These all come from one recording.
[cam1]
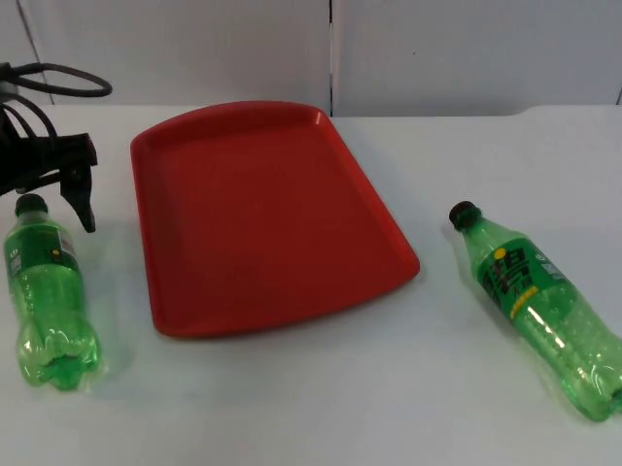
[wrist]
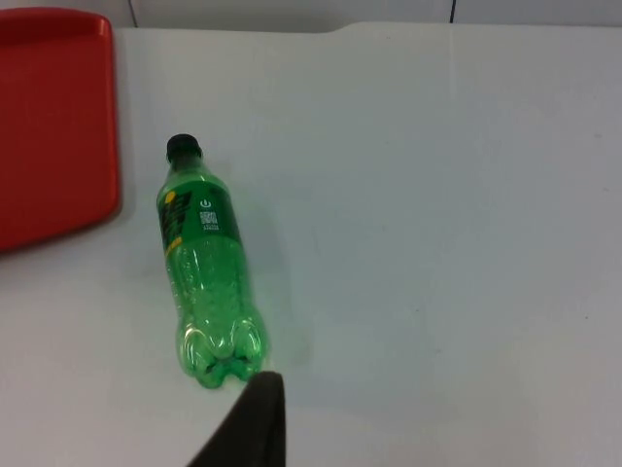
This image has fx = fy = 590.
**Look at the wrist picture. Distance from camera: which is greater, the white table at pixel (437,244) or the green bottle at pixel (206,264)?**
The white table

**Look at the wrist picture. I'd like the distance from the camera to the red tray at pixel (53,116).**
624 mm

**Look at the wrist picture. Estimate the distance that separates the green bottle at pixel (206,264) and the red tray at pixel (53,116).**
313 mm

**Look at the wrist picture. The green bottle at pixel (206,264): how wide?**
59 mm

